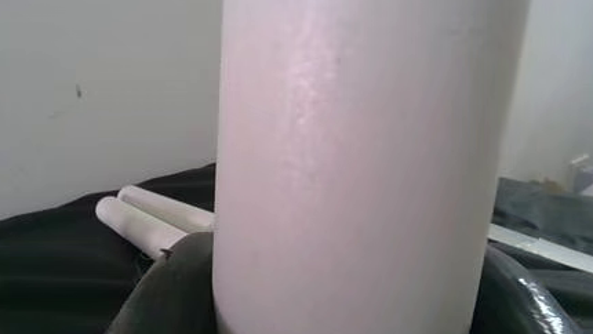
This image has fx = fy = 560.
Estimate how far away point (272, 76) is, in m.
0.061
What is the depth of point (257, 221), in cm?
6.4
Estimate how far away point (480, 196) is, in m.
0.063
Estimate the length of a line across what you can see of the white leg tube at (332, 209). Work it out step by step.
True span ~ 3.2 cm
Edges: (217, 205), (489, 216)
Apparent span = sqrt((489 - 217)**2 + (216 - 205)**2) = 272 px
